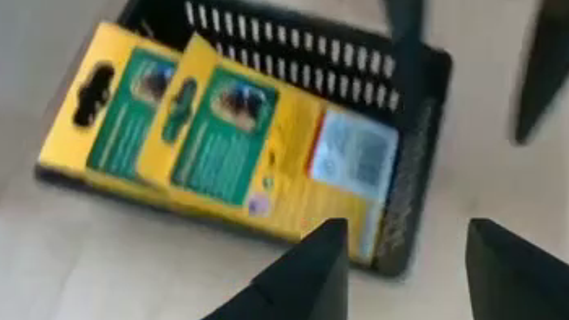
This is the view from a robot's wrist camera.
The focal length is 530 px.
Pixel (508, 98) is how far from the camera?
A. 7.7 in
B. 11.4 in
B. 11.4 in

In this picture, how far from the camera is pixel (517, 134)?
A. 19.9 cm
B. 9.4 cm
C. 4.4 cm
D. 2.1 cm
A. 19.9 cm

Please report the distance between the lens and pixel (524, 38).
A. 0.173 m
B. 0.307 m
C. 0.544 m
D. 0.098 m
B. 0.307 m

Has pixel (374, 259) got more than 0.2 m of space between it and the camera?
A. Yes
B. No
A. Yes

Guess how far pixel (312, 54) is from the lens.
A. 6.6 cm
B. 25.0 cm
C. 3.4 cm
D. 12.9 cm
B. 25.0 cm

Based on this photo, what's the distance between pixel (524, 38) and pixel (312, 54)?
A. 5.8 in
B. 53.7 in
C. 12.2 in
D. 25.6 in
A. 5.8 in

